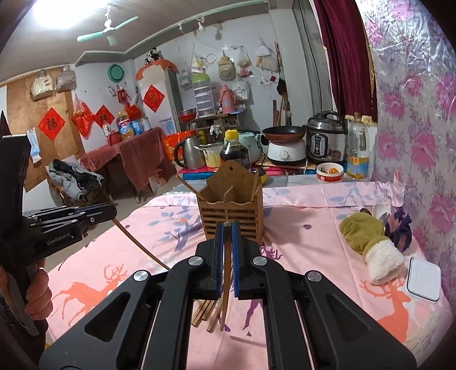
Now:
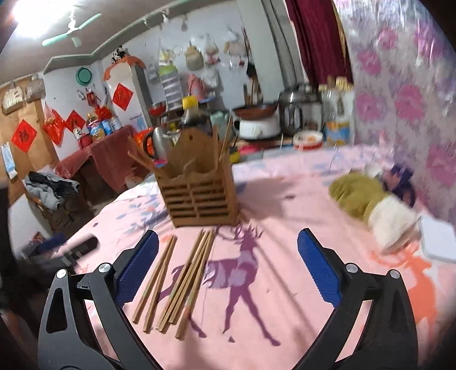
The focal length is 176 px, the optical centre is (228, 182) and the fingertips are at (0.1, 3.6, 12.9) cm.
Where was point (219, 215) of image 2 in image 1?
[247, 236]
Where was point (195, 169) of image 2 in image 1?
[233, 198]
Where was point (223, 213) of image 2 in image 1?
[251, 236]
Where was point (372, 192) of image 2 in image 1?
[373, 233]
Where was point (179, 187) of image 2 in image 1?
[217, 210]
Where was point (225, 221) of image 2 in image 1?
[251, 240]
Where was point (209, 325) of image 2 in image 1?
[233, 322]
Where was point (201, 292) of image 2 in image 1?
[229, 297]
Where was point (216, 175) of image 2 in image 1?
[250, 206]
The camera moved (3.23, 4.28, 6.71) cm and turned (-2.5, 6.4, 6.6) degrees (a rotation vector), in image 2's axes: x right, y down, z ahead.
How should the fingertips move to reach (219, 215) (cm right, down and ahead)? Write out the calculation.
Same point in image 1: (247, 236)
Lens distortion: too large to triangulate
Depth by eye ≈ 33.8 cm
Right of the camera = (x − centre x) × depth ÷ focal length = (219 − 228) × 33.8 ÷ 176 = -1.7 cm
Down from the camera = (y − centre y) × depth ÷ focal length = (215 − 182) × 33.8 ÷ 176 = 6.3 cm
From the fingertips = (right, down, depth) − fingertips = (-1.7, 6.3, 33.8) − (0.1, 3.6, 12.9) = (-1.8, 2.7, 20.9) cm
If I closed now, would that point be between the fingertips? no
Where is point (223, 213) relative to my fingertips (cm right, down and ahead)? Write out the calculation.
Same point in image 1: (251, 236)
Lens distortion: too large to triangulate
Depth by eye ≈ 33.6 cm
Right of the camera ≈ -1.0 cm
Down from the camera ≈ 6.1 cm
From the fingertips = (right, down, depth) − fingertips = (-1.0, 6.1, 33.6) − (0.1, 3.6, 12.9) = (-1.1, 2.5, 20.7) cm
If I closed now, would that point be between the fingertips? no
